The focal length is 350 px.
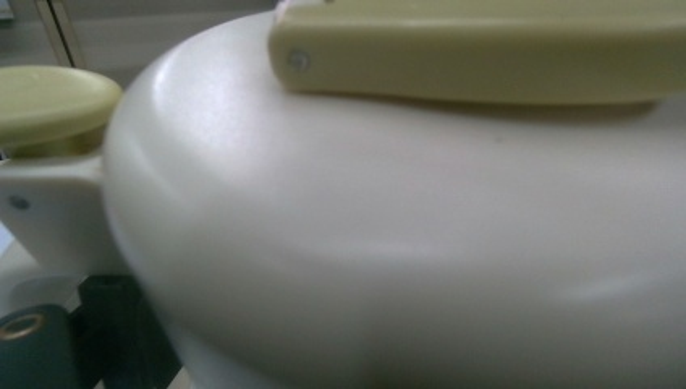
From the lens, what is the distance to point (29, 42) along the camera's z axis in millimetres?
1013

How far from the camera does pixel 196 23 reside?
4.179 feet

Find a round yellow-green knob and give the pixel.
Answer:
[49,101]

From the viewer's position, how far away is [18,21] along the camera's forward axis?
3.203 ft

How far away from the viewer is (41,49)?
103.6 cm

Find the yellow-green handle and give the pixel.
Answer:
(484, 49)
